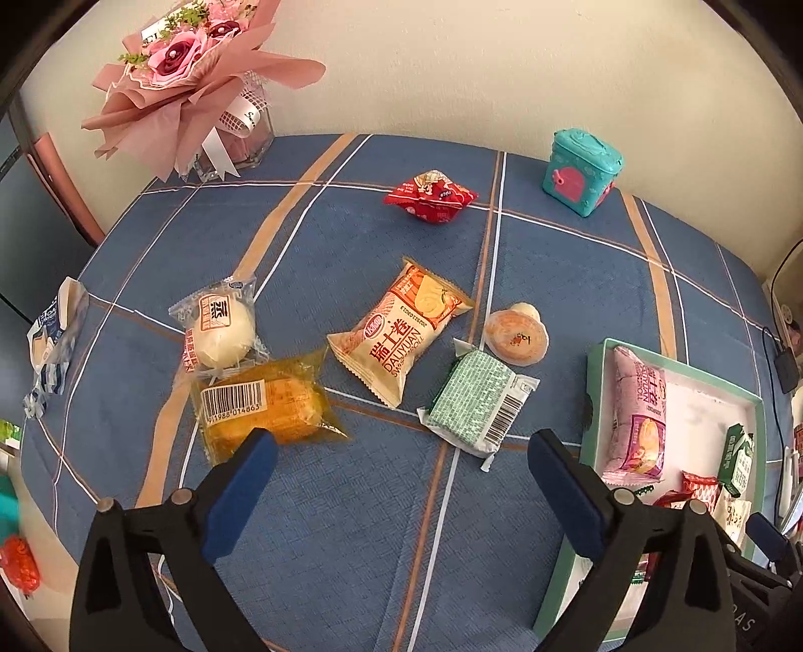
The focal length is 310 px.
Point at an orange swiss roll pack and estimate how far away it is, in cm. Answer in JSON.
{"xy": [399, 334], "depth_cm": 19.7}
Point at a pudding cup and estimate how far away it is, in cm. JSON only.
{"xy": [516, 334], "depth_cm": 20.5}
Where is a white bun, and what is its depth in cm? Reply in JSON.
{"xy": [218, 331], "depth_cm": 18.8}
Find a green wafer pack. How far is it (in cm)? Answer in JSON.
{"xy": [476, 401], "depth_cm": 18.5}
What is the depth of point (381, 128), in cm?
40.6
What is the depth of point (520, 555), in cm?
16.0
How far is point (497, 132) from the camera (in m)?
0.368
